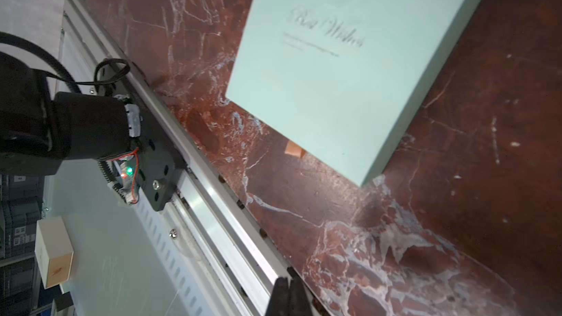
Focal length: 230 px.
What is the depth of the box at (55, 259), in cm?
44.2
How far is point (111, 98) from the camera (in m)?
0.245
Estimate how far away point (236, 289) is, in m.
0.198
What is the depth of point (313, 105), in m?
0.105
